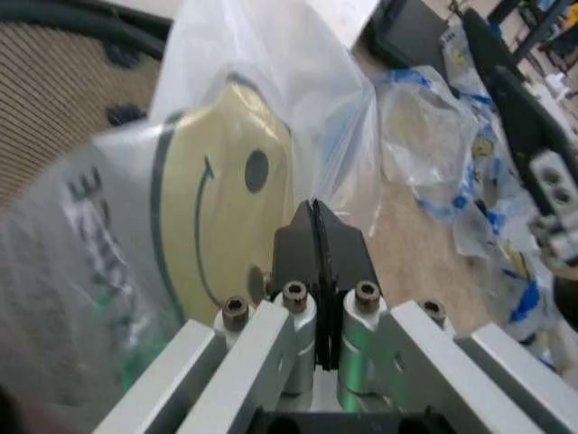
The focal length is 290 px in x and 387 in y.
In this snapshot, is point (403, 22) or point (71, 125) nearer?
point (71, 125)

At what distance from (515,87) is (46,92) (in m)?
0.533

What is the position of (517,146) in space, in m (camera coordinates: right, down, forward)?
(0.168, -0.040, 0.211)

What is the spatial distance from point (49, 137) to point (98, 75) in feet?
0.363

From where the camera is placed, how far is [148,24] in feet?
1.563

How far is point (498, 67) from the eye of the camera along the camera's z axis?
21.7 cm

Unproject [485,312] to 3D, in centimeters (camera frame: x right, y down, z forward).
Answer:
(49.4, 17.5, 72.2)

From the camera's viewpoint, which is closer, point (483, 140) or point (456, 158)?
point (456, 158)

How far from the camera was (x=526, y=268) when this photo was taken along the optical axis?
650mm

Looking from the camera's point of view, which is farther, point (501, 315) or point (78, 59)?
point (501, 315)

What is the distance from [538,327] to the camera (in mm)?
652

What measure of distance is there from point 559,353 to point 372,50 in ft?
2.465

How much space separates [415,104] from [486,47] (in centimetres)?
53.8

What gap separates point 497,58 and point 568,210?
9.5 centimetres

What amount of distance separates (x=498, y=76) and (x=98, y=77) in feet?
1.663

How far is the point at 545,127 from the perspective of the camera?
198 millimetres

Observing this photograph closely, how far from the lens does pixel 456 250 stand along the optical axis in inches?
29.64

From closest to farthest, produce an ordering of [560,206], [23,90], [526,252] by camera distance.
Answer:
[560,206]
[23,90]
[526,252]

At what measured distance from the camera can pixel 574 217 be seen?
0.584ft

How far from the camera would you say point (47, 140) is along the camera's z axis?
37.5 centimetres

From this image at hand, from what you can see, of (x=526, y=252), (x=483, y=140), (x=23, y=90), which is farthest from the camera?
(x=483, y=140)

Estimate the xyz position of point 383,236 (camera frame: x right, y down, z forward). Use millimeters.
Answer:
(212, 29, 644)

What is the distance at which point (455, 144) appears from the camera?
2.297ft
